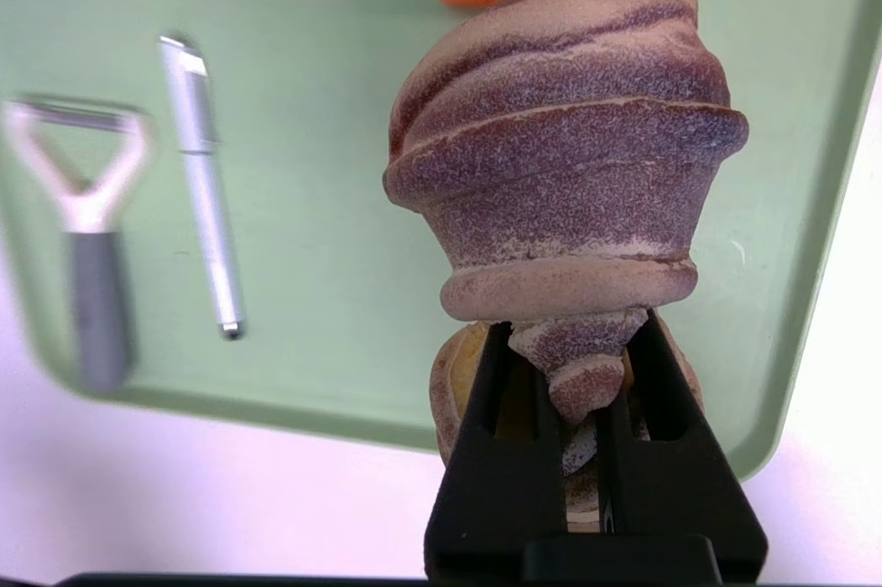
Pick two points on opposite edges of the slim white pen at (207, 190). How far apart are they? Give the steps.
Physical size ≈ 14.0 cm
Edges: (179, 39), (236, 338)
Size in pixels = √((236 - 179)² + (338 - 39)²) = 304 px
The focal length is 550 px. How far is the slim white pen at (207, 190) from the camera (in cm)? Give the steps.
Depth = focal length · physical size / size in pixels = 550 · 14.0 / 304 = 25.3 cm
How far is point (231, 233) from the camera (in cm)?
26.2
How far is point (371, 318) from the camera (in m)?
0.265
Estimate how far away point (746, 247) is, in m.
0.228
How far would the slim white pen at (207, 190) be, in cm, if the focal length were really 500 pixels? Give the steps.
Depth = focal length · physical size / size in pixels = 500 · 14.0 / 304 = 23.0 cm
